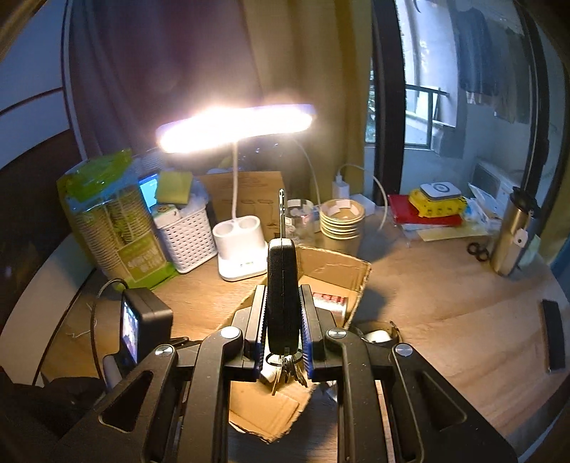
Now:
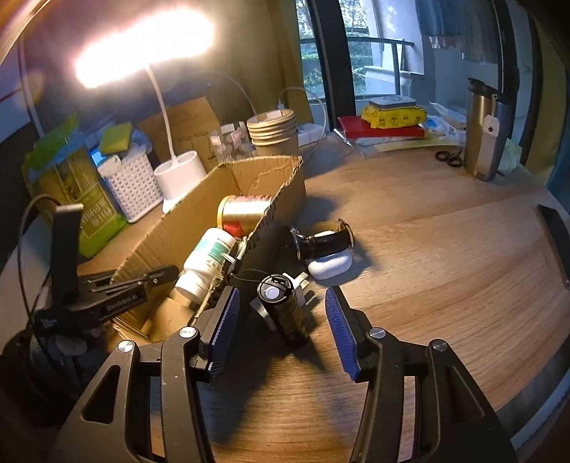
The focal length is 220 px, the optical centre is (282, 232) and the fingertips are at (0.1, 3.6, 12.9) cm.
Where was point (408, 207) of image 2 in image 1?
[441, 305]
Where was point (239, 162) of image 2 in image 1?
[309, 249]
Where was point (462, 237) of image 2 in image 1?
[477, 334]
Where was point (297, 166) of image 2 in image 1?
[367, 273]
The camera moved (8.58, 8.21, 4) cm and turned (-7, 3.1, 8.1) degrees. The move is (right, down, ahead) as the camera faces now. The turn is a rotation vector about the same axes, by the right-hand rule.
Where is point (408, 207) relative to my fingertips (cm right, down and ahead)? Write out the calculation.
In image 1: (441, 305)
Lens distortion: too large to triangulate
Estimated depth ≈ 25.8 cm
Right of the camera ≈ 16.9 cm
Down from the camera ≈ -3.4 cm
From the fingertips = (right, down, depth) − fingertips = (16.9, -3.4, 25.8) − (0.1, 3.6, 12.9) = (16.8, -7.0, 12.9) cm
If I closed now, would that point be between the fingertips? no
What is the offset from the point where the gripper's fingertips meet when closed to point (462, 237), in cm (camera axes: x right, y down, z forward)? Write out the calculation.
In image 1: (477, 334)
Lens distortion: too large to triangulate
Estimated depth ≈ 20.0 cm
Right of the camera ≈ 21.8 cm
Down from the camera ≈ 0.6 cm
From the fingertips = (right, down, depth) − fingertips = (21.8, 0.6, 20.0) − (0.1, 3.6, 12.9) = (21.7, -3.0, 7.1) cm
If I closed now, would that point be between the fingertips? no
